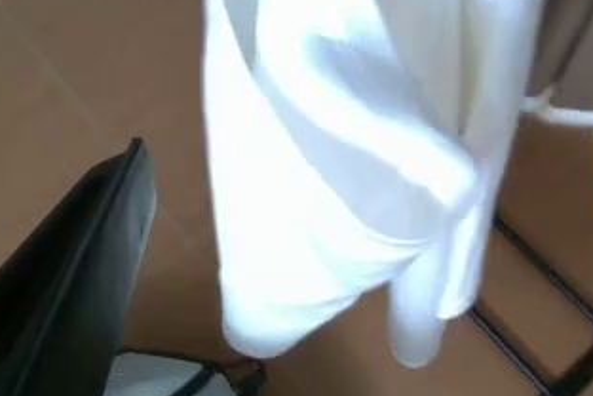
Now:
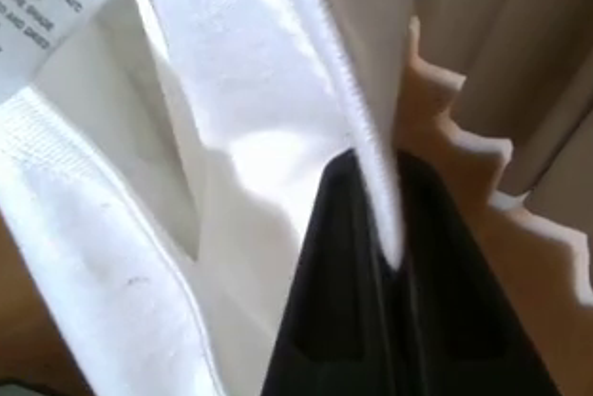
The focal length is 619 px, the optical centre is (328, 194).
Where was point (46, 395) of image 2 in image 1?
[159, 354]
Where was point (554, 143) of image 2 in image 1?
[569, 34]
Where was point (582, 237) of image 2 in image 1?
out of view
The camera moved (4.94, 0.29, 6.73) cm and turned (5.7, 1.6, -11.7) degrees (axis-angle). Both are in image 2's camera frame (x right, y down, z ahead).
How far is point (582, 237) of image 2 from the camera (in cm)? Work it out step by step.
Same point in image 1: out of view, so can't triangulate
Estimated depth ≈ 122.3 cm
